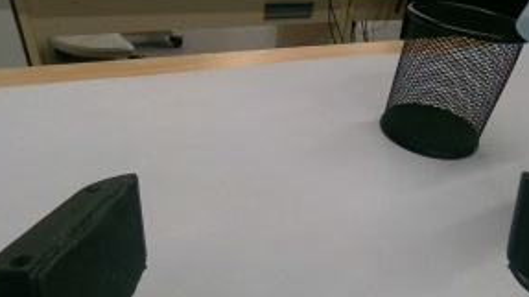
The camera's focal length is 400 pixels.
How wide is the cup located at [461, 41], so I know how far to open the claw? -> 7.7 cm.
